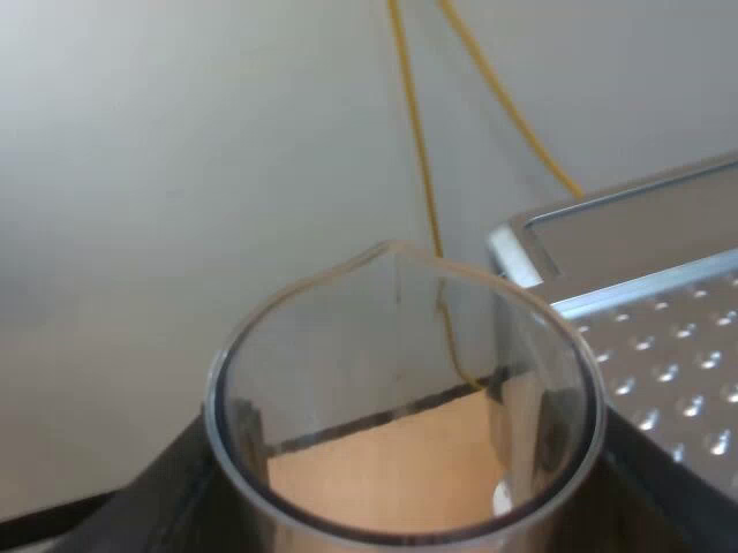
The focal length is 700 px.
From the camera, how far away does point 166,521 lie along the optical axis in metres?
0.08

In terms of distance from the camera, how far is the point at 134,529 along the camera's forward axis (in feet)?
0.26

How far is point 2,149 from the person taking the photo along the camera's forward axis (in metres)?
0.74

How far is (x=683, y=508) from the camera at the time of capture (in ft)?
0.26

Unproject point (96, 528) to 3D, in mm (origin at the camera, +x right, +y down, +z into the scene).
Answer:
(-31, 26, 79)

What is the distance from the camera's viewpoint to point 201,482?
3.50 inches

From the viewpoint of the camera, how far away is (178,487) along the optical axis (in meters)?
0.09

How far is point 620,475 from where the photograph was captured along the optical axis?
0.09 meters

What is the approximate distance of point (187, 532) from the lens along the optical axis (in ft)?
0.27

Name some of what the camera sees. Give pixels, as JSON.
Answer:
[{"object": "brushed-metal espresso machine", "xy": [680, 346]}]
